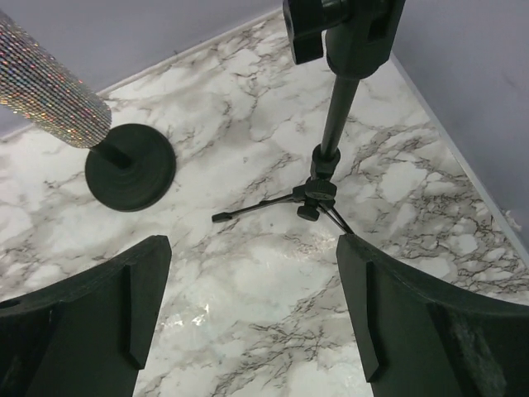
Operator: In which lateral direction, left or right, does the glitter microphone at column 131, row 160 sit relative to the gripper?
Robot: left
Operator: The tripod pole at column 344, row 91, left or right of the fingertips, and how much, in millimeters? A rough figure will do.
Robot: 40 mm right
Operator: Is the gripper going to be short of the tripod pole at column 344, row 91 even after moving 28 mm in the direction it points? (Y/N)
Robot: Y
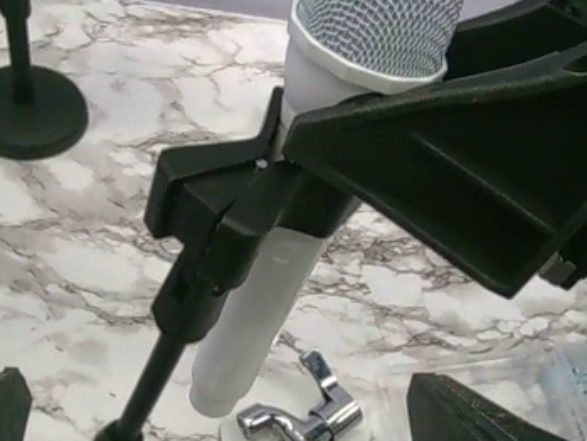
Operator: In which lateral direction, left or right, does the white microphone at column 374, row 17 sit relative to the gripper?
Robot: right
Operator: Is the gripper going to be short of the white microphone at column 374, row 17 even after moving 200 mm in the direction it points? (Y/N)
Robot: N
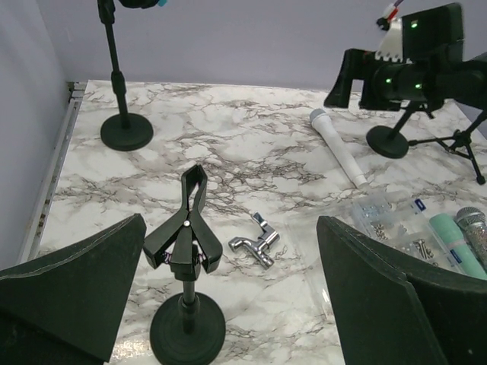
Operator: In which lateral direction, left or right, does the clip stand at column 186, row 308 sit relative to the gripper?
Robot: left
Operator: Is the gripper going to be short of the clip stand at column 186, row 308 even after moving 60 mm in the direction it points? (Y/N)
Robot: N
